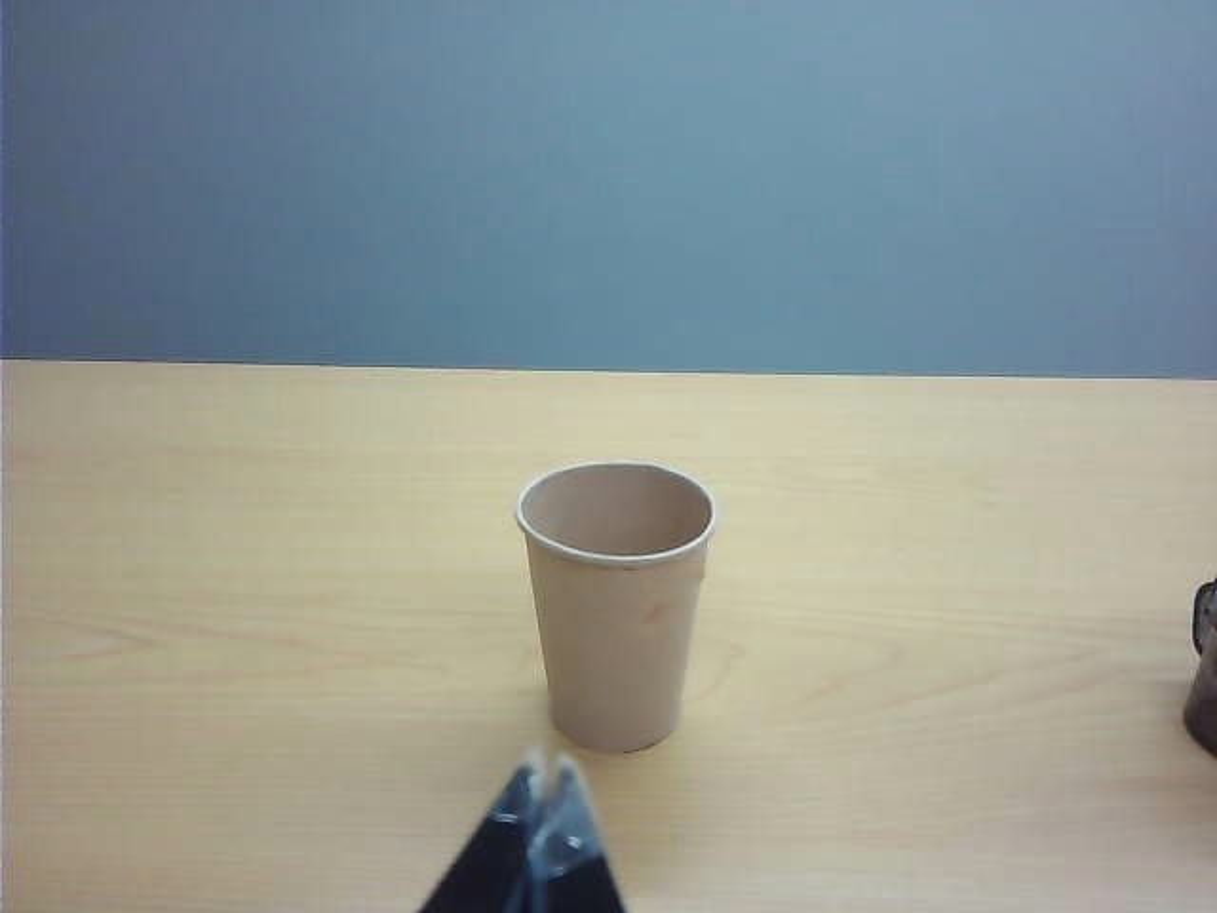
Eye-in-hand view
What would the paper cup near 613,609 measure tip to tip? Reply in plain English.
The overall length of the paper cup near 613,609 works out to 11.1cm.
gripper aperture needed for the paper cup near 613,609? Reply in plain English.
The width of the paper cup near 613,609 is 5.7cm.
